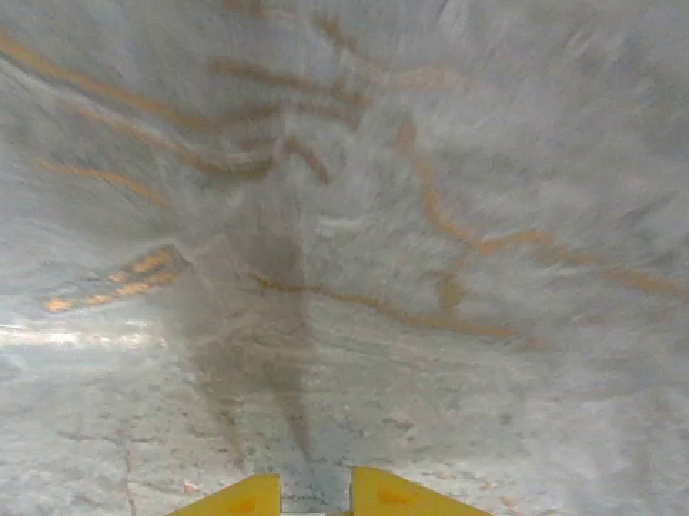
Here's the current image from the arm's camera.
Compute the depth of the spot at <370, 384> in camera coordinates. Looks like 9.5cm.
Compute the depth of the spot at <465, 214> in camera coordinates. Looks like 8.6cm.
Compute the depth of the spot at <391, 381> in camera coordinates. Looks like 9.5cm.
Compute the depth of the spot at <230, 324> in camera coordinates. Looks like 8.8cm.
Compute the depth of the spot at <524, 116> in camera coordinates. Looks like 8.2cm.
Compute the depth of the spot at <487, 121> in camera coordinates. Looks like 8.1cm.
